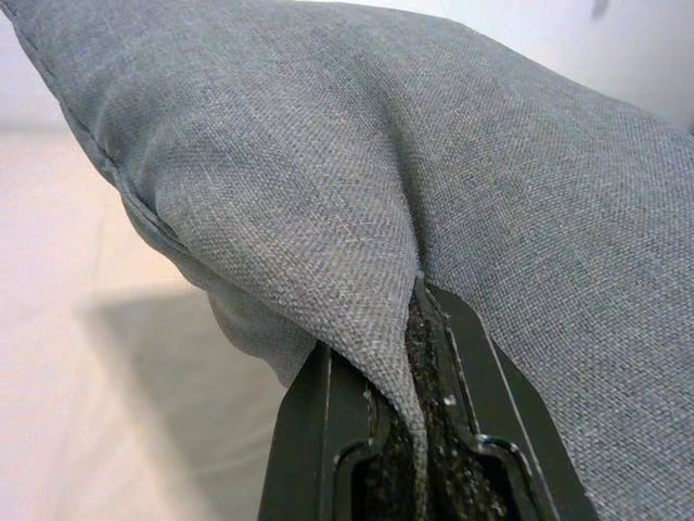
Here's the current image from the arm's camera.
Prompt: What distance separates the surface at x=326, y=71 from the surface at x=218, y=127?
Response: 3.9 centimeters

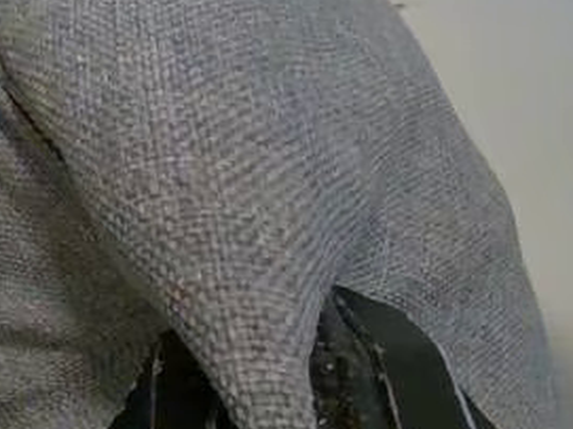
Prompt: What distance separates the surface at x=326, y=24 from the surface at x=506, y=301?
Response: 4.9 centimeters

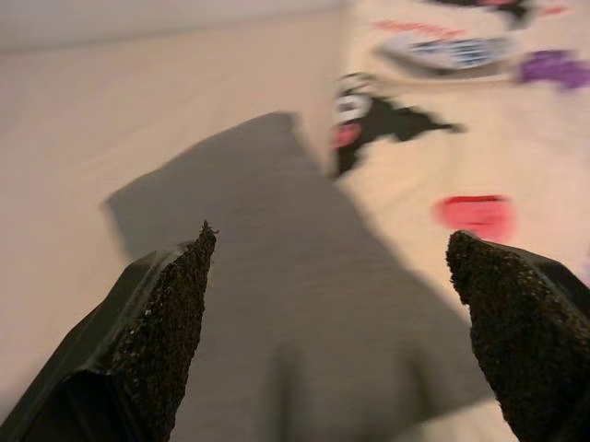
Prompt: What distance separates the surface at x=457, y=161 from the surface at x=311, y=378?
Response: 29.1 centimeters

